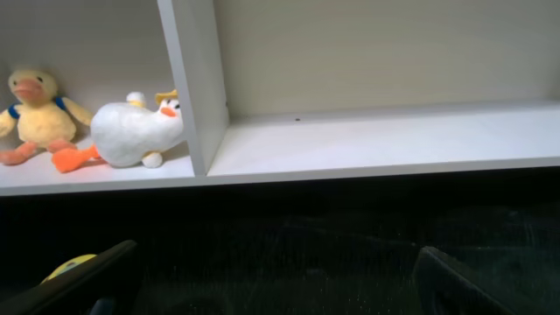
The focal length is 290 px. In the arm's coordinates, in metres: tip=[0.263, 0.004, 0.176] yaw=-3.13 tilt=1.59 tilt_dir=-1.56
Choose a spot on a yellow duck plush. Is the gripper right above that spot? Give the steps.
Yellow duck plush: at (39, 116)
Spot straight below the gripper: below the picture
Gap right in the picture ≈ -0.336 m
Gap up in the picture ≈ 0.295 m
Picture right, in the arm's axes = (cos(yaw), sin(yaw)) = (cos(-3.13), sin(-3.13)) = (-1.000, -0.012)
Picture up, in the arm's axes = (-sin(yaw), cos(yaw)) = (0.012, -1.000)
Move = gap right × picture right + gap up × picture up = -0.336 × (-1.000, -0.012) + 0.295 × (0.012, -1.000) = (0.340, -0.291) m
Target = tip + move = (0.263, 0.004) + (0.340, -0.291) = (0.603, -0.287) m
Length of the move = √(0.340² + (-0.291)²) = 0.448 m
Lined up (within 0.02 m)? 0.448 ≥ 0.02, so no
